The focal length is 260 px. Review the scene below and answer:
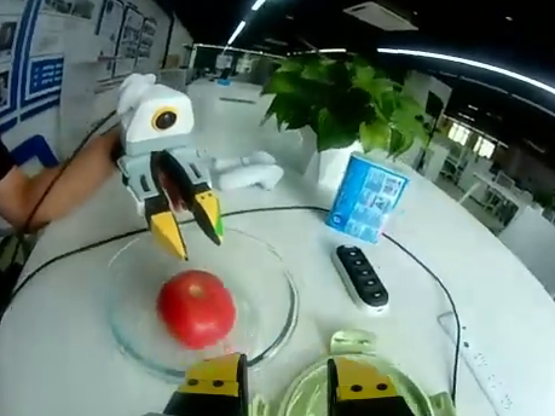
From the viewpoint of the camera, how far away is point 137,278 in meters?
0.256

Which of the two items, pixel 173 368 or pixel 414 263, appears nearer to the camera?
pixel 173 368

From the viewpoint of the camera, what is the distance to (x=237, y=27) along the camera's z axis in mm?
4738

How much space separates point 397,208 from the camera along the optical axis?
60.7 cm

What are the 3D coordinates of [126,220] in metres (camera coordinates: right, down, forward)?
(-0.229, 0.013, 0.339)

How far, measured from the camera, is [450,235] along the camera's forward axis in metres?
0.561

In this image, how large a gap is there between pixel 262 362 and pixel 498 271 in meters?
0.636

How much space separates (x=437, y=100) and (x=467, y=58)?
1081 mm

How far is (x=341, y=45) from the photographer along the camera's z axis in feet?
15.331

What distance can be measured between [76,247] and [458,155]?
572.4 centimetres

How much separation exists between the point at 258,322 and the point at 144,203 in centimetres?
16.5

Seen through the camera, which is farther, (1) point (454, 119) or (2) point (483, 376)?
(1) point (454, 119)

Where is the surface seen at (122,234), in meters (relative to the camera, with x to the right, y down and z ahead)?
(-0.219, 0.030, 0.313)

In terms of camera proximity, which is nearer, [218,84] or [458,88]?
[218,84]

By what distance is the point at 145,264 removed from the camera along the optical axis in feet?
0.913

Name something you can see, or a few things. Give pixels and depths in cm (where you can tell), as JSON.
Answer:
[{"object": "round clear glass container", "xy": [272, 302]}, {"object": "potted plant", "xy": [342, 109], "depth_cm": 46.3}, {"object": "white power strip", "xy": [493, 375], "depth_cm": 20.1}, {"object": "blue carton", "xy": [366, 196], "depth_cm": 39.5}, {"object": "red tomato", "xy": [195, 306], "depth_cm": 18.3}, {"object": "black remote", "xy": [360, 276], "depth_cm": 32.2}]

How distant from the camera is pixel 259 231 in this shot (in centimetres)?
38.9

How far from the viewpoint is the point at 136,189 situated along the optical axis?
0.739 ft
